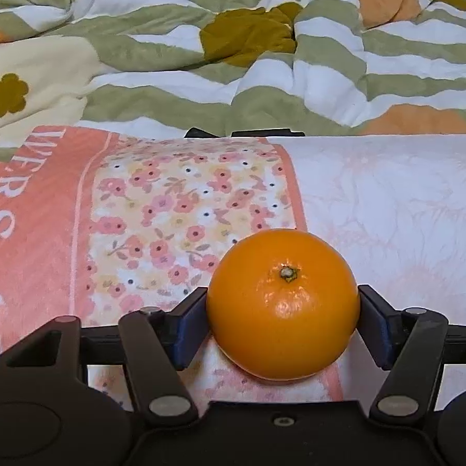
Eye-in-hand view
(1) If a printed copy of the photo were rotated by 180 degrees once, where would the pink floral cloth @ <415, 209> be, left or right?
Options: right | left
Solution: left
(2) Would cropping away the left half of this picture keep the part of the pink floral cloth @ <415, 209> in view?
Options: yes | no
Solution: yes
